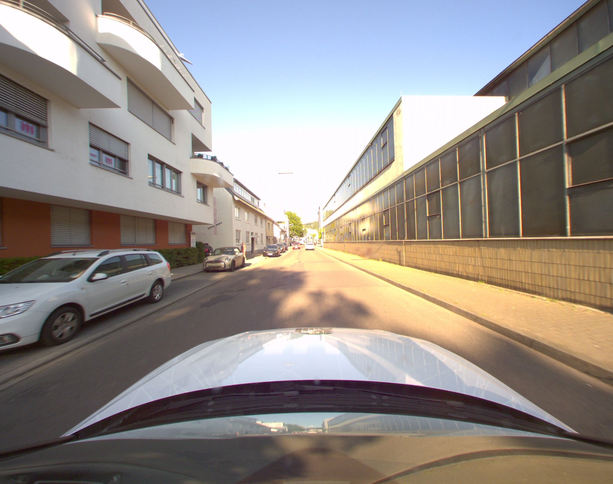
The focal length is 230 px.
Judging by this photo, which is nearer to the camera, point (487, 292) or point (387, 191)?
point (487, 292)

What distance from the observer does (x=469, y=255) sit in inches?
285

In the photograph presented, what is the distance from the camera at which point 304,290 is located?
7.37 meters

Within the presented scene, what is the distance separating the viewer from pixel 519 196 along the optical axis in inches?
222

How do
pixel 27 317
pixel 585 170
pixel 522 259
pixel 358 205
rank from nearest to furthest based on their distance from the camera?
pixel 27 317 → pixel 585 170 → pixel 522 259 → pixel 358 205

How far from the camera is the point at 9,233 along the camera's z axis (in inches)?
284

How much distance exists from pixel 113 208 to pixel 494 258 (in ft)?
44.6

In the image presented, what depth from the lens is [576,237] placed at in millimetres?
4487

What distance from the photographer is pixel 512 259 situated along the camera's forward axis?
577 cm

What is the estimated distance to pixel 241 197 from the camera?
28.8m

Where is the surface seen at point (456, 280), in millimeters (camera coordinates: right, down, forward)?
(4704, 1283, 7414)

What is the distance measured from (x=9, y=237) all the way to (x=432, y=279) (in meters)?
13.8

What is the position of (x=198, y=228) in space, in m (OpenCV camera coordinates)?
(-11.73, -1.21, 23.87)

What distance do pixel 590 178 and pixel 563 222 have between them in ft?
2.91

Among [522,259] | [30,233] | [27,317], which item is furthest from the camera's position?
[30,233]

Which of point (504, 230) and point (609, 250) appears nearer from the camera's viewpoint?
point (609, 250)

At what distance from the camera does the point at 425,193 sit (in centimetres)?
968

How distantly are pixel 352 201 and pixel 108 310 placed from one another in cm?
2088

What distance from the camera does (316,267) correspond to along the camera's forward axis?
1439 centimetres

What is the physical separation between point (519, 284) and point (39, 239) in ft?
48.5

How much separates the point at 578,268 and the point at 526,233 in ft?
4.35

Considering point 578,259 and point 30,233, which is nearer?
point 578,259

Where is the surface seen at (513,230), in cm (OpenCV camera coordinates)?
(518, -25, 586)
